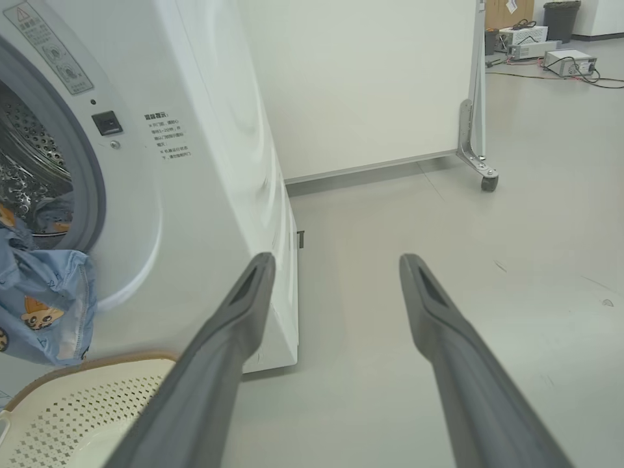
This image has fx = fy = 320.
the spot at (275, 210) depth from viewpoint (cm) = 58.3
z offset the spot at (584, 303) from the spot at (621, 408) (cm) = 13.8
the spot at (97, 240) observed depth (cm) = 37.6
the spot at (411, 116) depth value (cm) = 89.1
